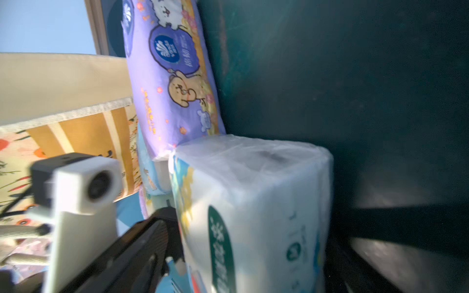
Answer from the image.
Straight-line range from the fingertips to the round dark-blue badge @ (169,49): 13.2cm.
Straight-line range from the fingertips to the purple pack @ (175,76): 11.2cm.
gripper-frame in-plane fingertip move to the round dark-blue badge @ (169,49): 5.5cm left, then 9.1cm up.
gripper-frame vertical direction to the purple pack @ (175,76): Up.
